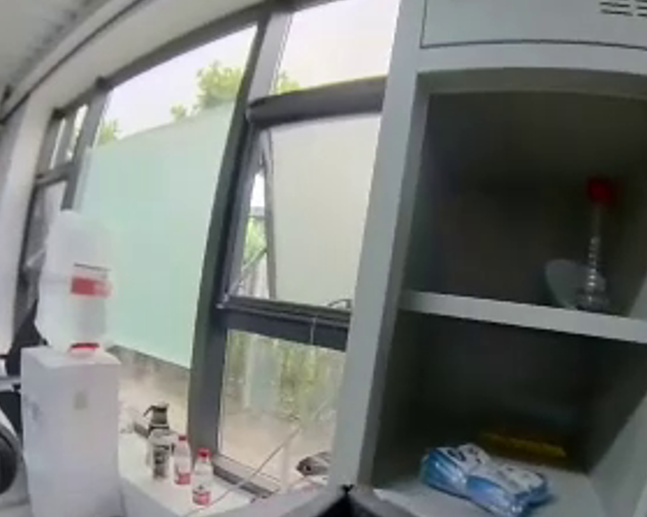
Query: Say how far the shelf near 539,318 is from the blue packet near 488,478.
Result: Approx. 17.3 cm.
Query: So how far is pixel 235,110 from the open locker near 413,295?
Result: Approx. 140.0 cm.
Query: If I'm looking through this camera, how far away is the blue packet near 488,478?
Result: Approx. 28.8 cm.
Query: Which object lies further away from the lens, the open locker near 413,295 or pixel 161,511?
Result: Pixel 161,511.
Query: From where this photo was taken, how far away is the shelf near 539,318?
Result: Approx. 27.8 cm.
